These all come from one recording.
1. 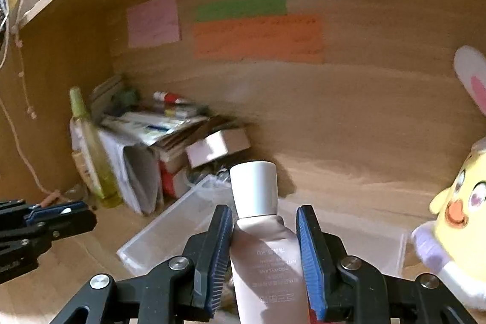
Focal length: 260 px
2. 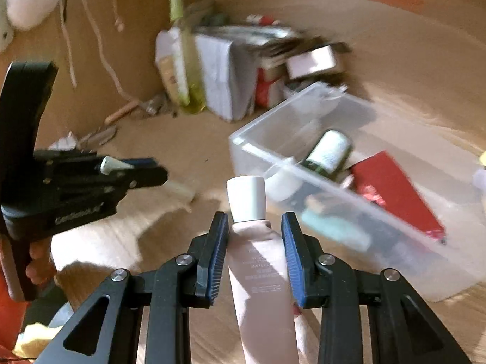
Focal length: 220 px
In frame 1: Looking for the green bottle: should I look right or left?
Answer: Left.
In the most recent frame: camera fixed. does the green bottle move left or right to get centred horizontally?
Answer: Left.
